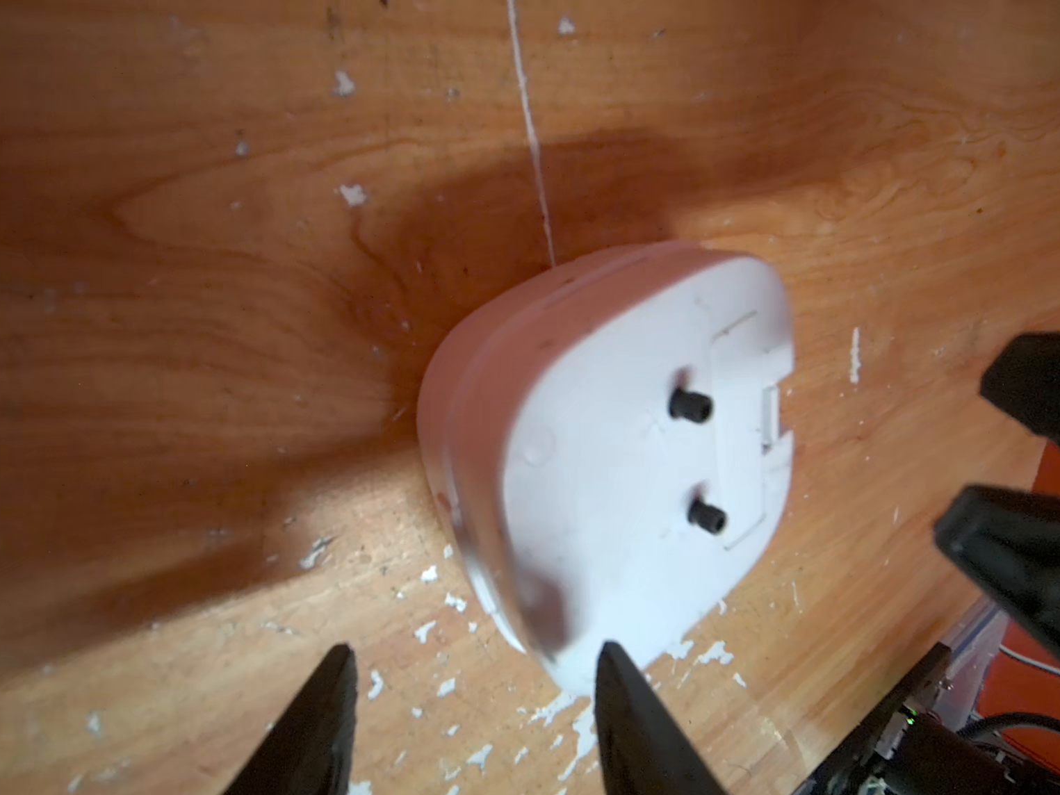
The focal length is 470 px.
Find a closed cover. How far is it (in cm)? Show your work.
Pixel: (739, 441)
Endpoints: (455, 539), (790, 373)
Size in pixels = sqrt((790 - 455)^2 + (539 - 373)^2) = 374 px
Actual size ≈ 9.2 cm
Depth = focal length * actual size / size in pixels = 470 * 9.2 / 374 = 11.6 cm
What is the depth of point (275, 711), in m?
0.114
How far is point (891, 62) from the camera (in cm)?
17.0
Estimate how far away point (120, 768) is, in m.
0.099
